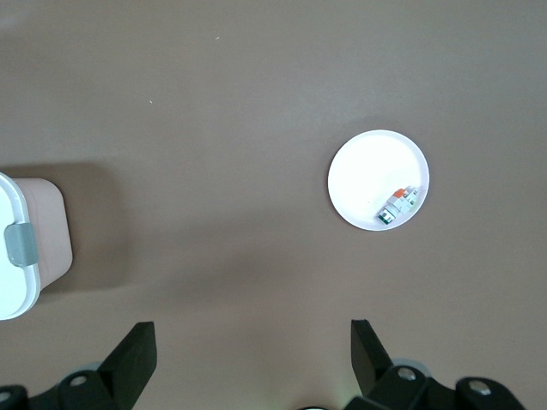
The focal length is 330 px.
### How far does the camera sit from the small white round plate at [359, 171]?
It's about 24.3 inches away.

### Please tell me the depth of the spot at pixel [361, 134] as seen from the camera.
23.5 inches or so.

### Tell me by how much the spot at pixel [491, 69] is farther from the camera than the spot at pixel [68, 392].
About 19.3 inches.

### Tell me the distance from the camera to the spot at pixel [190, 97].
About 24.0 inches from the camera.

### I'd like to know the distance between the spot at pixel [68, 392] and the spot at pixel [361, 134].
roughly 22.6 inches

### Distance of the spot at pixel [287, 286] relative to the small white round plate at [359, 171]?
Around 10.3 inches, point to point.

